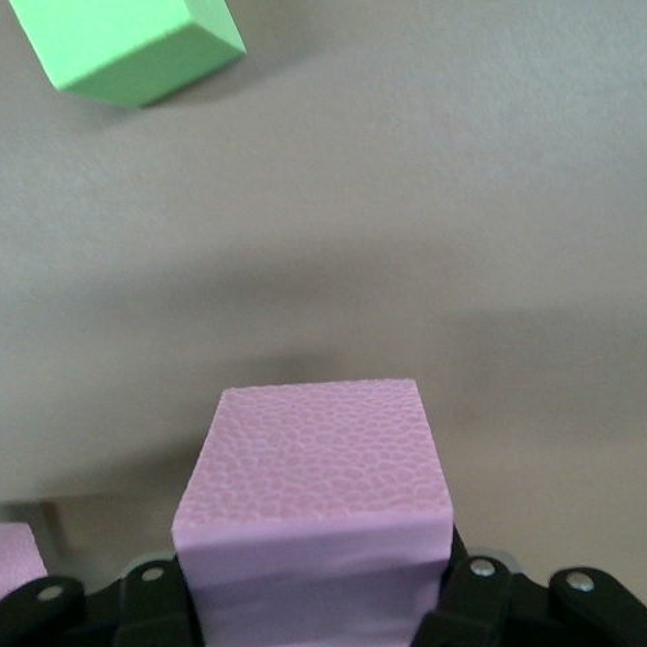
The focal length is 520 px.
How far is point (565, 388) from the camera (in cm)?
26.6
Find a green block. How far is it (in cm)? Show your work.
Location: (126, 53)
Edges: (37, 53), (243, 53)
Span in the image = 243 - 37 = 206 px
Real span ~ 8.1 cm
Depth = focal length * real span / span in the image = 520 * 8.1 / 206 = 20.4 cm
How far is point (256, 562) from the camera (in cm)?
10.5
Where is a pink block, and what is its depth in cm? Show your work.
Location: (312, 526)
Edges: (177, 513), (452, 513)
Span in the image = 452 - 177 = 275 px
Real span ~ 5.7 cm
Depth = focal length * real span / span in the image = 520 * 5.7 / 275 = 10.8 cm
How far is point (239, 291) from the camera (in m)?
0.267
